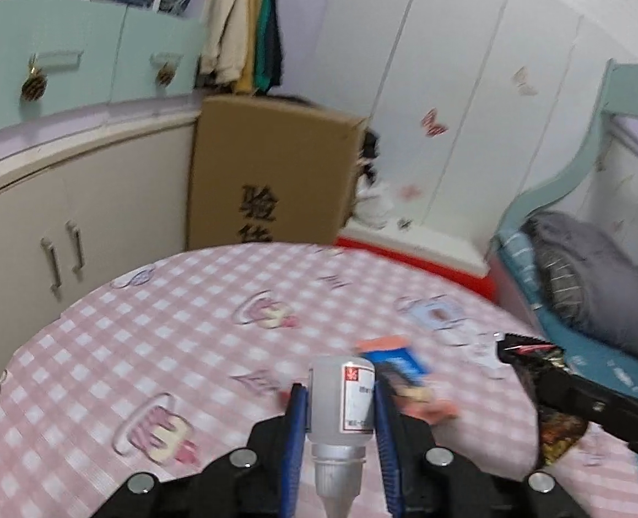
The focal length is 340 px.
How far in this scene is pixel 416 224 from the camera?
1616 millimetres

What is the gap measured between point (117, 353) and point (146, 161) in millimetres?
642

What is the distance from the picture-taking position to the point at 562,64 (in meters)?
1.117

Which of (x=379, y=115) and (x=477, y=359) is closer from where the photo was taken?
(x=477, y=359)

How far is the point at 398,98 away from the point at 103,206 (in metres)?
1.266

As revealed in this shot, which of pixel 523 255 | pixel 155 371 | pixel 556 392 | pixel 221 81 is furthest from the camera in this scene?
pixel 523 255

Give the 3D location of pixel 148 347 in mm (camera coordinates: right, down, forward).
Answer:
(-128, 62, 224)

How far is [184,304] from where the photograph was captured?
0.276m

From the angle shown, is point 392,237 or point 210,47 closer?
point 210,47

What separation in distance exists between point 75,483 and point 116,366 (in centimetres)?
9.3

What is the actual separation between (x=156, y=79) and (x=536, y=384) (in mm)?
973

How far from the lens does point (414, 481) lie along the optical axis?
64 mm

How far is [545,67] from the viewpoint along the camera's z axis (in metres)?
1.155

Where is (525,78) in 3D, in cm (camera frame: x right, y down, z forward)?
(93.0, -89.3, 120.9)

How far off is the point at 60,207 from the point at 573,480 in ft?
2.560

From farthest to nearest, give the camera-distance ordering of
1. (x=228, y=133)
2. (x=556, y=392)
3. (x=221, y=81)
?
(x=221, y=81) > (x=228, y=133) > (x=556, y=392)

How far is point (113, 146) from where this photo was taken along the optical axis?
1.886 feet

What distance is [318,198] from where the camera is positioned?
2.995ft

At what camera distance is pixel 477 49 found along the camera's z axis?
1.203 meters

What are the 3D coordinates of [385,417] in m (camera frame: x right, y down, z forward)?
(0.020, 0.047, 0.091)

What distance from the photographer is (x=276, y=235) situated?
3.188ft

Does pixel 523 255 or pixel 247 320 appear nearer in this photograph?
pixel 247 320

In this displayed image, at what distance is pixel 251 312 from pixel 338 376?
187 millimetres
